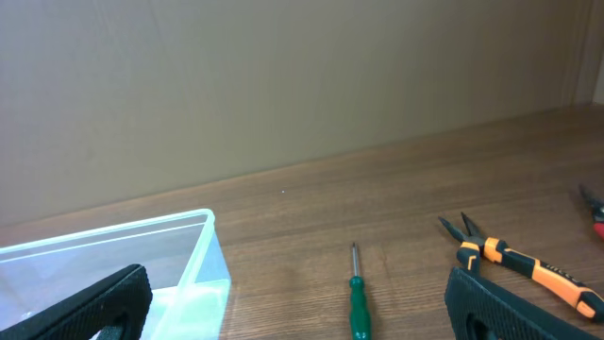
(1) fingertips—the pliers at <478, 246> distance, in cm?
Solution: The pliers at <478, 246> is 28.5 centimetres away.
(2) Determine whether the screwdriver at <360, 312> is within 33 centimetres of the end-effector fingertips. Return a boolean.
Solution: true
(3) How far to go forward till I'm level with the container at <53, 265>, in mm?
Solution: Still 211 millimetres.
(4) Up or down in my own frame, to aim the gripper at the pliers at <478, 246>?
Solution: In the end effector's frame, the vertical direction toward the pliers at <478, 246> is down.
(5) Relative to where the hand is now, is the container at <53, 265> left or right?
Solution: Confirmed: left.
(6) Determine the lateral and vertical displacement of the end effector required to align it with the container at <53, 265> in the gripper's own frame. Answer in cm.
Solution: The gripper should go 29.9 centimetres left and 18.8 centimetres down.
